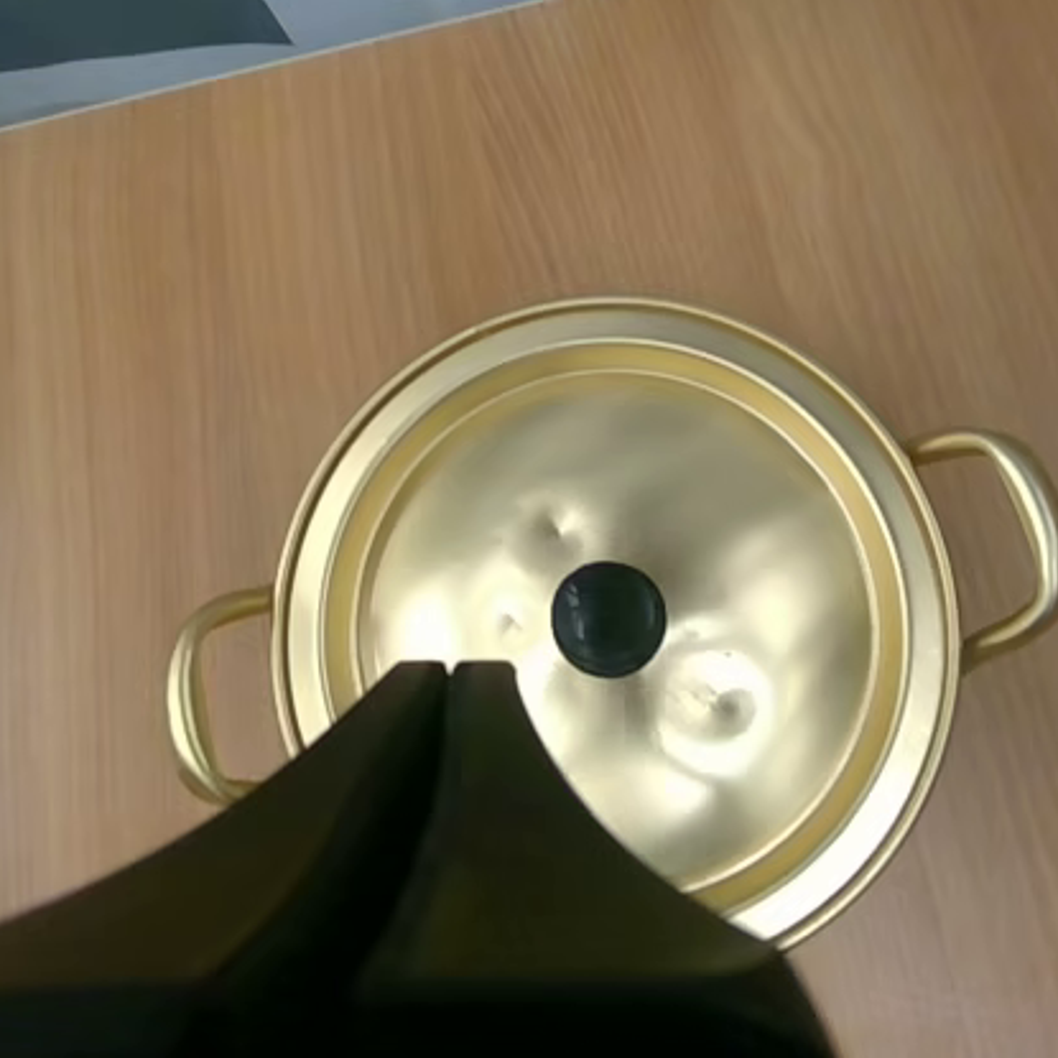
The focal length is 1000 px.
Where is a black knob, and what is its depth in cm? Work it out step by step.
Position in the image: (613, 618)
Opposite edges: (609, 562), (609, 679)
Span in the image = 679 - 562 = 117 px
Actual span ~ 2.6 cm
Depth = focal length * actual span / span in the image = 1000 * 2.6 / 117 = 22.2 cm
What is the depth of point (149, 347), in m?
0.372
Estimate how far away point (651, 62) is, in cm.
37.1
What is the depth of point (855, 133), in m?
0.352
